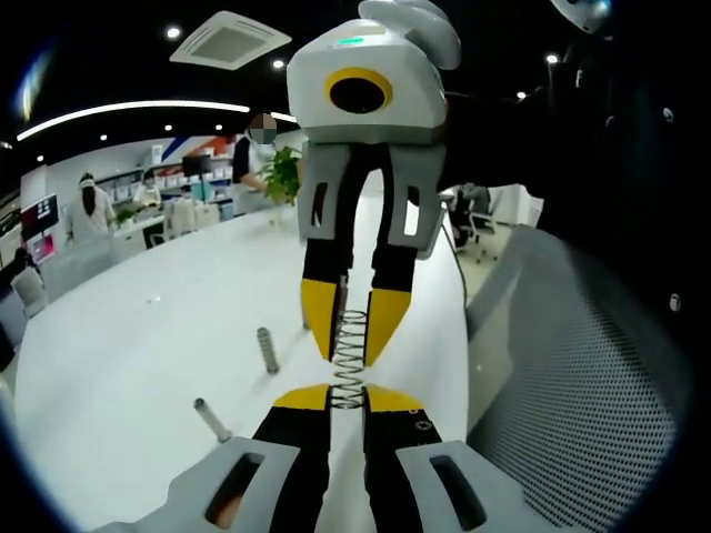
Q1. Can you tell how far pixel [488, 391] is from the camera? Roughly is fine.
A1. 22 cm.

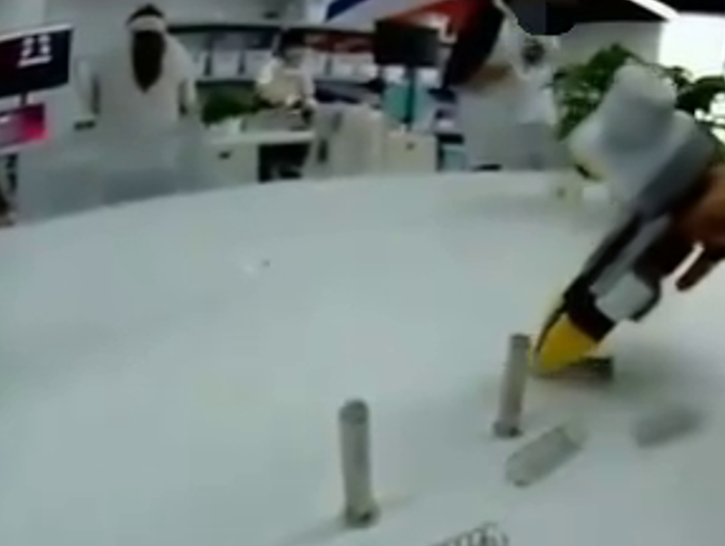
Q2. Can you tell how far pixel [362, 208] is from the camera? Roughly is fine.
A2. 92 cm.

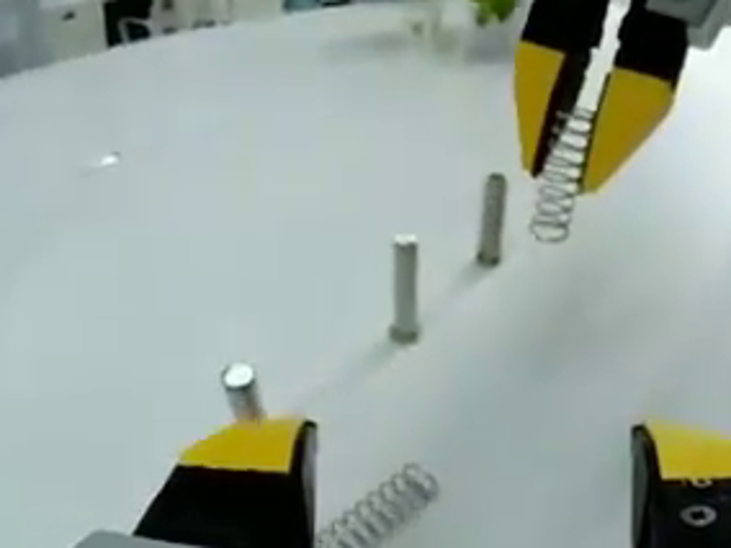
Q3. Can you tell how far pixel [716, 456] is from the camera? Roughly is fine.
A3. 8 cm.

